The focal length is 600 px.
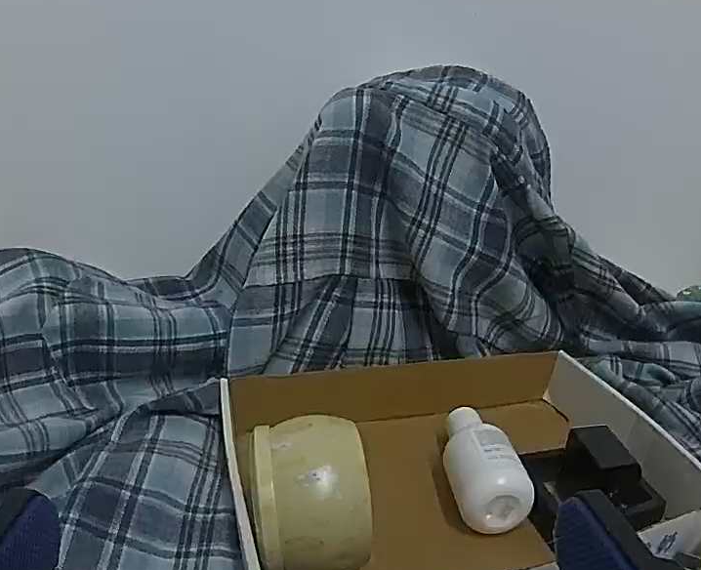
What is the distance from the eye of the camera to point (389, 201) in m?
0.378

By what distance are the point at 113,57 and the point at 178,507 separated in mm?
360

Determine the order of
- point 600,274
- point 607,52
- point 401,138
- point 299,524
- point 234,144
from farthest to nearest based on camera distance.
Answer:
point 607,52
point 234,144
point 600,274
point 401,138
point 299,524

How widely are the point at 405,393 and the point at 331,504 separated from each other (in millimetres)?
170

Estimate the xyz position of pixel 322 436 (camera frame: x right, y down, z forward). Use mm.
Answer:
(-11, 63, 245)

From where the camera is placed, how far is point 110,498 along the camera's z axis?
10.56 inches

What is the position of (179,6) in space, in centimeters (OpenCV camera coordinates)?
(-13.7, -23.3, 44.4)

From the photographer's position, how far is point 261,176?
500 mm

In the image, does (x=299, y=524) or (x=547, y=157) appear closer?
(x=299, y=524)

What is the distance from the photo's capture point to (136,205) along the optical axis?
485 millimetres

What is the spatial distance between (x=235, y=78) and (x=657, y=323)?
399 millimetres

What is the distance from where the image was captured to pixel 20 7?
0.412m

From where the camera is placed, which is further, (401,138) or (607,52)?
(607,52)

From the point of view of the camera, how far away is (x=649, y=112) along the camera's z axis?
0.560m

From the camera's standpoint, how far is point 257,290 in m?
0.357

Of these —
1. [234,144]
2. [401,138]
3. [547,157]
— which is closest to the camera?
[401,138]

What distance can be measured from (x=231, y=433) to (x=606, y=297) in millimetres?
288

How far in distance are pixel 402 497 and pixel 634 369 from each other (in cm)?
22.2

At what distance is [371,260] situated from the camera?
1.281 ft

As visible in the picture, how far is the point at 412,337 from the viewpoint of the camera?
1.342ft

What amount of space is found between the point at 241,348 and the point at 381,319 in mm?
95

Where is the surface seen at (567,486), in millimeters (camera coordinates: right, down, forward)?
(120, 107, 299)

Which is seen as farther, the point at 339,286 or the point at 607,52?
the point at 607,52
